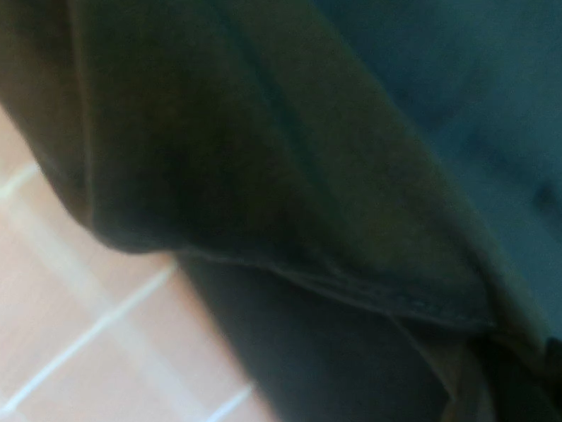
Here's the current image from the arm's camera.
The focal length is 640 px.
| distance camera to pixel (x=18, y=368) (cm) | 19.2 |
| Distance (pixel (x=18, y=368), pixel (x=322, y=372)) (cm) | 9.3 |
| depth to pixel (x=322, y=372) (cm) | 20.6 |
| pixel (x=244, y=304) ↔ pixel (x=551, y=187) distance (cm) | 10.4 |
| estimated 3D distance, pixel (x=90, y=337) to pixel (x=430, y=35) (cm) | 13.4 |
